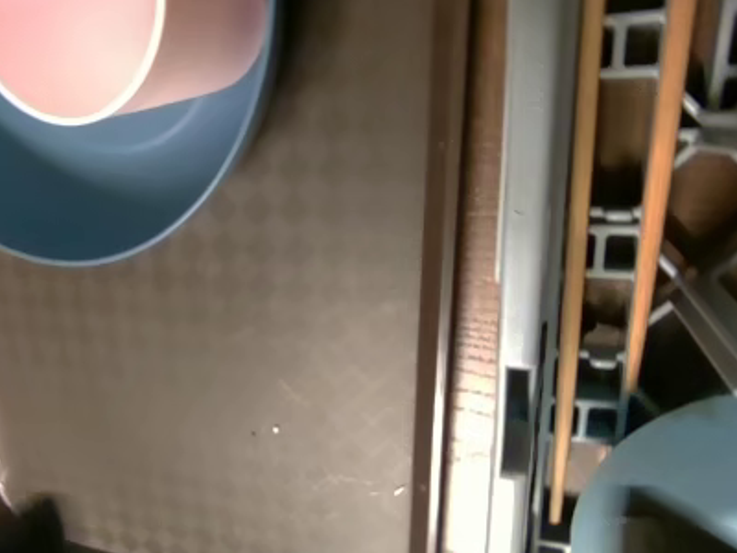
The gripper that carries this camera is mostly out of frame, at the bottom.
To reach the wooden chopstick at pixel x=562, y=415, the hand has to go right.
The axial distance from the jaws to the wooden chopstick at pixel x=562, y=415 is 0.127 meters.
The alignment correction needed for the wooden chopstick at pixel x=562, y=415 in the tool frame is 0.091 meters right and 0.059 meters down.
